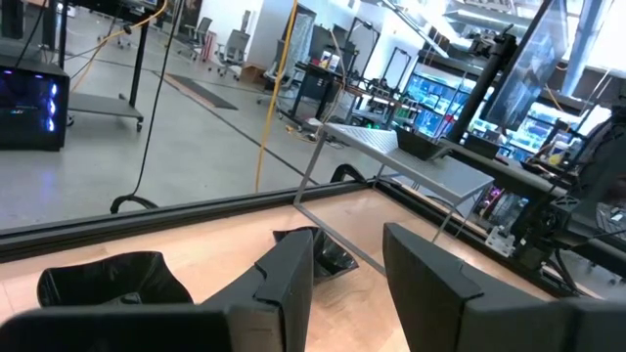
Query: nearer the camera? the spot at pixel x=9, y=125 or the spot at pixel x=469, y=257
Result: The spot at pixel x=469, y=257.
Query: What's the z-distance of the spot at pixel x=180, y=59 from the camera? Round it.
Result: 17 ft.
Query: Of the spot at pixel x=298, y=59 and the spot at pixel x=112, y=90, which lies nearer to the camera?
Result: The spot at pixel x=112, y=90.
Query: How far off is the spot at pixel x=298, y=59 from the spot at pixel x=477, y=302? Round it.
Result: 13 ft.
Query: What is the true 3D distance from the spot at pixel x=469, y=257 to the spot at pixel x=9, y=125? Round it.
Result: 8 ft.
Query: Which object lies further away from the lens, the spot at pixel x=477, y=302 or the spot at pixel x=18, y=140?
Result: The spot at pixel x=18, y=140.
